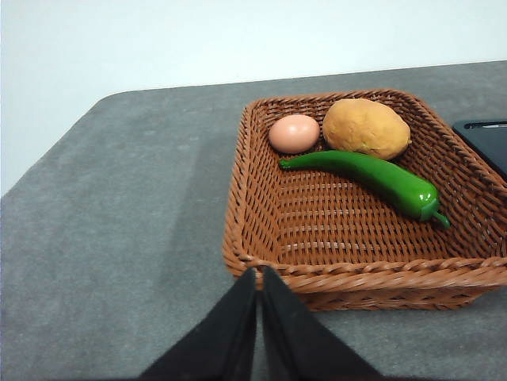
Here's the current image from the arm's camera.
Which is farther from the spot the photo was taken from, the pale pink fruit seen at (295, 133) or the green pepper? pale pink fruit
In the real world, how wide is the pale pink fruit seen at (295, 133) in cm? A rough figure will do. 6
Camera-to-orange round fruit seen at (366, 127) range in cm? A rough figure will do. 36
